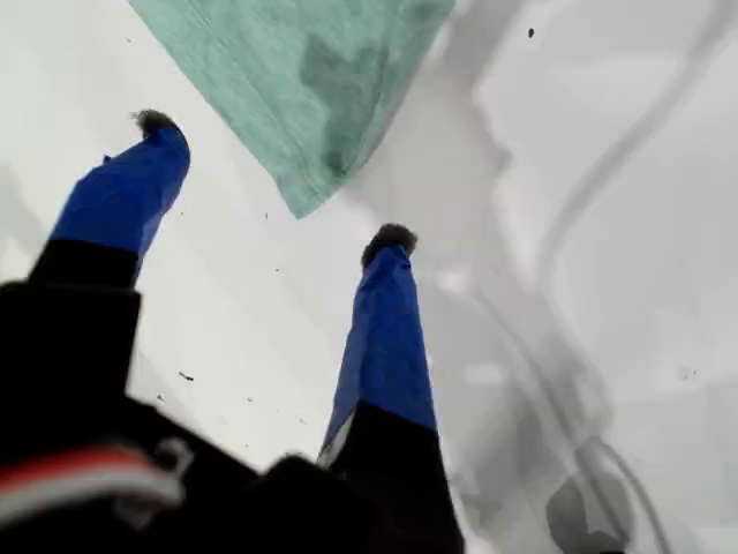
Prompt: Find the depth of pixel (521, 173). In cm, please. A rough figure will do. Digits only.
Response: 20

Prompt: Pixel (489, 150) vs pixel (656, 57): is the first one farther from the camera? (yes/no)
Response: Yes

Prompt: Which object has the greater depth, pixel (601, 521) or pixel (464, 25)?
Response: pixel (601, 521)

